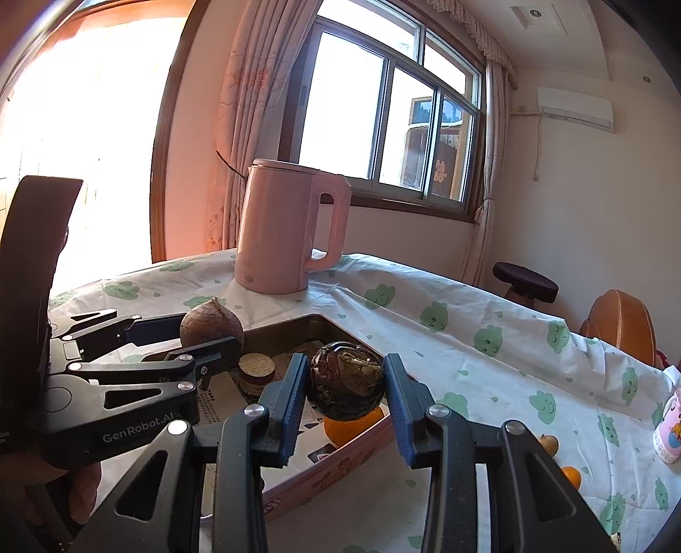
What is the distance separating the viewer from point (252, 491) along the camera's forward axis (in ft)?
0.149

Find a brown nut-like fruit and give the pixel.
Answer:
[548, 443]

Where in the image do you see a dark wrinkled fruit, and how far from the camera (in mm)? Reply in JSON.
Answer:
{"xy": [345, 383], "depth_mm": 102}

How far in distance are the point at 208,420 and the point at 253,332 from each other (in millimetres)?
96

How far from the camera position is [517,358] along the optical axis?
30.4 centimetres

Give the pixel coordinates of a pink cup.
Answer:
(670,430)

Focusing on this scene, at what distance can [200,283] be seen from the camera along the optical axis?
0.400 meters

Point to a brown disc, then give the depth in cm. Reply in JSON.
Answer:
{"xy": [256, 366], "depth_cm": 21.6}

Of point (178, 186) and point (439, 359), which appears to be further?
point (178, 186)

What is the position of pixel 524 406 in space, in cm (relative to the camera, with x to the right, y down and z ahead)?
(21.3, 13.4, 23.2)

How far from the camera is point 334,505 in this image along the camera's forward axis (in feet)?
0.441

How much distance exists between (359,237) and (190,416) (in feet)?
4.643

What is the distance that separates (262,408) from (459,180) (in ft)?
7.824

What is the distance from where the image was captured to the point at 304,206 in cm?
38.7

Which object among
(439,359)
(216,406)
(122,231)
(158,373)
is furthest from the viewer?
(122,231)

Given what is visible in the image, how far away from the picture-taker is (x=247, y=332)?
0.767ft

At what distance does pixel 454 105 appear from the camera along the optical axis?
5.246 ft

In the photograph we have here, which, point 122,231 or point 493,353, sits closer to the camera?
point 493,353

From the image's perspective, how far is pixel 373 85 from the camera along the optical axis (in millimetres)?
1177

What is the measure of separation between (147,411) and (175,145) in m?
1.073

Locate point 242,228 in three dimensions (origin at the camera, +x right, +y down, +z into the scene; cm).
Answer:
(-17.2, -11.1, 41.3)
